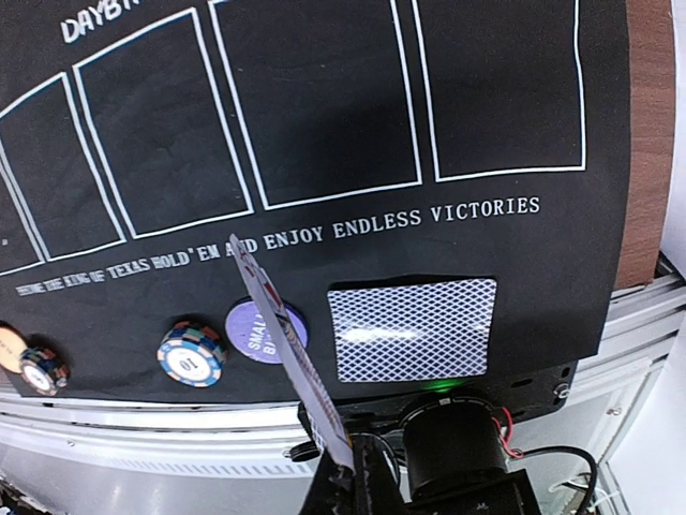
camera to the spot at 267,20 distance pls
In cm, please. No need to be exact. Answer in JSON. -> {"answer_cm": 12}
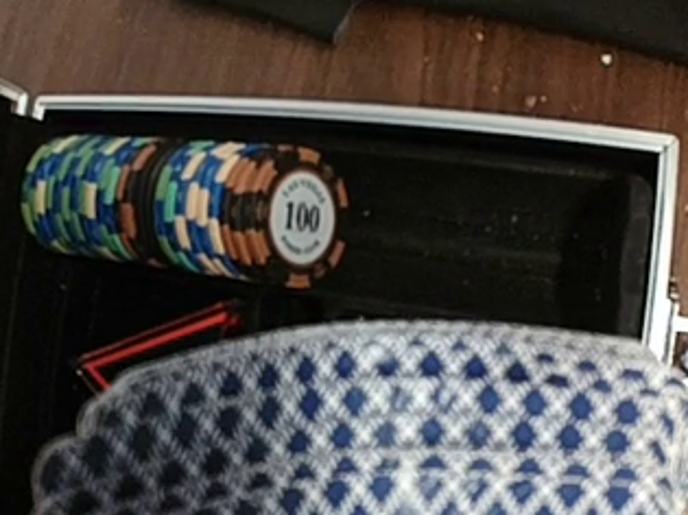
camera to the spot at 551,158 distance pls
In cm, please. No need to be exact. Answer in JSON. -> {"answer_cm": 19}
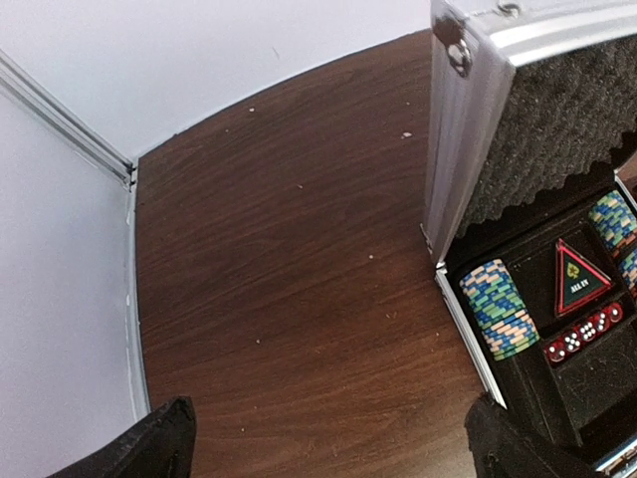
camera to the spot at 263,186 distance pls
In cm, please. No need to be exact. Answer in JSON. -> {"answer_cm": 36}
